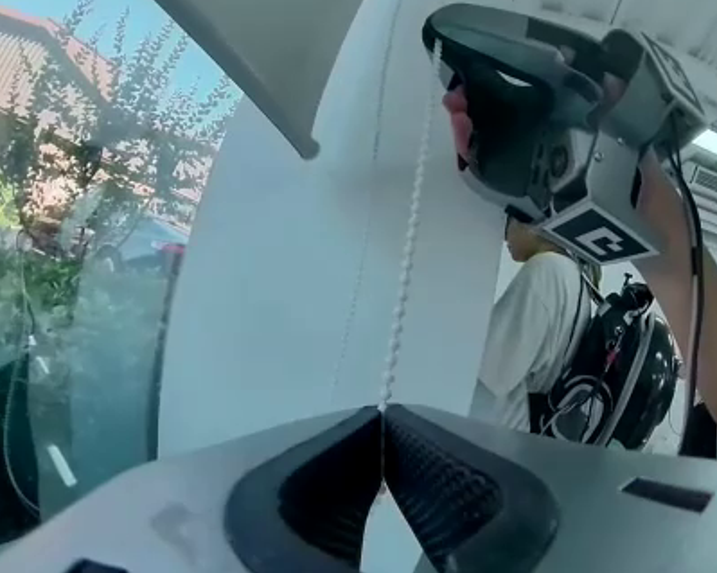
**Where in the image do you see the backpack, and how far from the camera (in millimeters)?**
(620, 363), 419 millimetres

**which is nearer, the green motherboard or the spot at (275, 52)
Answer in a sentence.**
I don't see any green motherboard in this image.

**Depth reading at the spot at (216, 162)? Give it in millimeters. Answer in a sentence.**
In this image, the depth of the spot at (216, 162) is roughly 319 millimetres.

